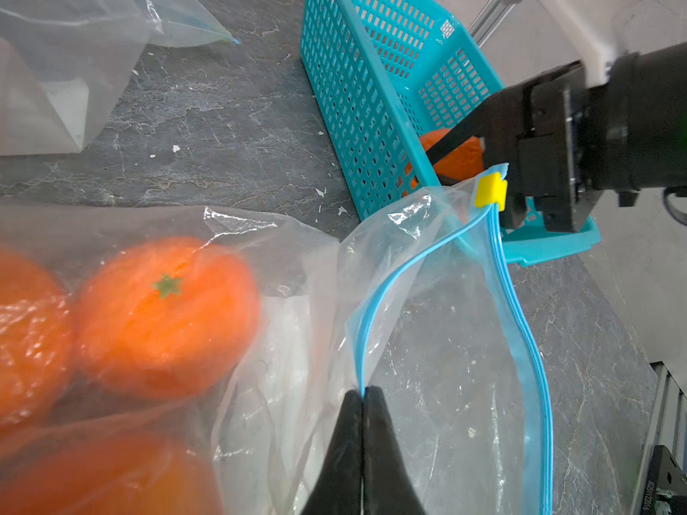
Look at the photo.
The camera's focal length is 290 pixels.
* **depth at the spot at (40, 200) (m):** 0.16
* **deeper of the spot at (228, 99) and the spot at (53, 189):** spot at (228, 99)
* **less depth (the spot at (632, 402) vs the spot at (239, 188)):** spot at (239, 188)
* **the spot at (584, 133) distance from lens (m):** 0.13
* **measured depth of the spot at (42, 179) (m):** 0.17
